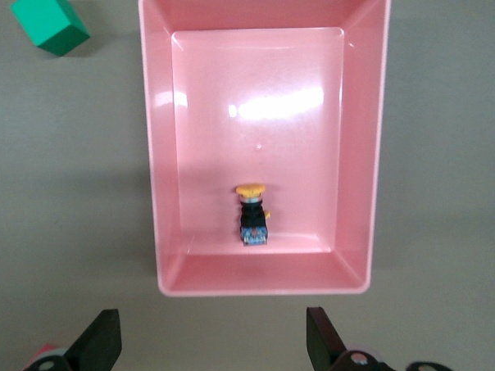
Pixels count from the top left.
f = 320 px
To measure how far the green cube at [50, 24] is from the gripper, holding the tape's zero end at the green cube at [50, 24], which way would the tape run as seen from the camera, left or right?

right

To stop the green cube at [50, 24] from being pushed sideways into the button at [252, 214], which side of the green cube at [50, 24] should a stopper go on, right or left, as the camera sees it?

right

